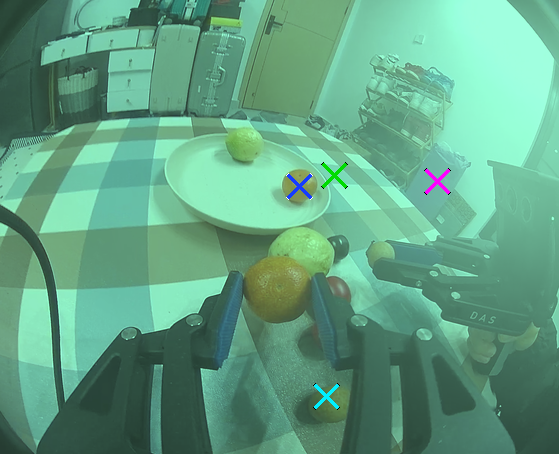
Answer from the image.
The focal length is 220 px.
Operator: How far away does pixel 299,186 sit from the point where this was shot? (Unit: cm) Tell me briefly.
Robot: About 28.2 cm.
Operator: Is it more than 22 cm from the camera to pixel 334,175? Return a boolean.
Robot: true
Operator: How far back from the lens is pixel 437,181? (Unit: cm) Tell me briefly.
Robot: Pixel 437,181 sits about 125.6 cm away.
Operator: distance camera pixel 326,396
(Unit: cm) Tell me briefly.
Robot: Roughly 11.5 cm.
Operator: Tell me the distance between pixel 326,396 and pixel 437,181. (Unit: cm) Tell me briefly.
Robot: Close to 162.6 cm.
